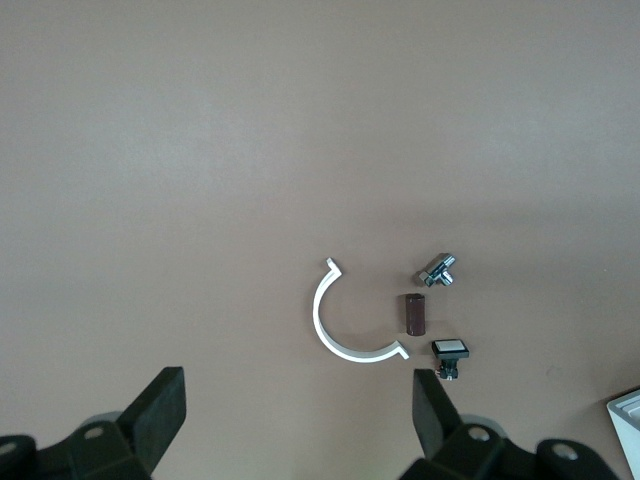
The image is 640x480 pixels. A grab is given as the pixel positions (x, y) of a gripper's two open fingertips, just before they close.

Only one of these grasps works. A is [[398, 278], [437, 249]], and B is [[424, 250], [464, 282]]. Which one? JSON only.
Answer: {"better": "B", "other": "misses"}

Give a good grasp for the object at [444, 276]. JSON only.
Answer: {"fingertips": [[428, 257], [450, 286]]}

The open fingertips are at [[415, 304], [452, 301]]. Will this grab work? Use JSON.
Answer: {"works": false, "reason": "finger_hits_object"}

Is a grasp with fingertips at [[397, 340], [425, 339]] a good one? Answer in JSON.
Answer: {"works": false, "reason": "misses"}

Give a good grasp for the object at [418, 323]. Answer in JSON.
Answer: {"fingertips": [[398, 313], [428, 311]]}

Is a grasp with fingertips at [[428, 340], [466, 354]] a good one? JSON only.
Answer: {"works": true}

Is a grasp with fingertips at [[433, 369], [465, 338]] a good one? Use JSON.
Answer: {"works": true}

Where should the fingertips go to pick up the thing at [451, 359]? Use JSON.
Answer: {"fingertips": [[431, 368], [470, 343]]}

